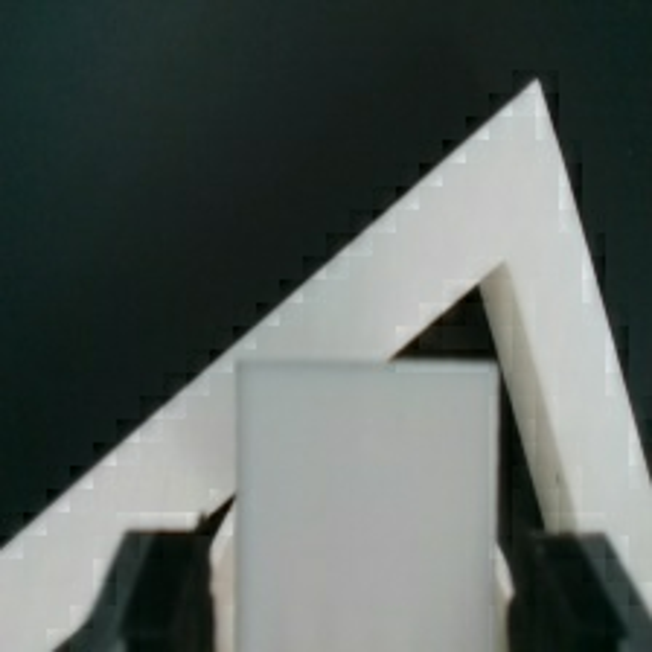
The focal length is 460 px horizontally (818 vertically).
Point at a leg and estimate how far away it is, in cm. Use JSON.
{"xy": [365, 481], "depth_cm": 6.4}
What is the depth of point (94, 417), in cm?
15.5
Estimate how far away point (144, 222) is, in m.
0.154
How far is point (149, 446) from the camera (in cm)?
12.5
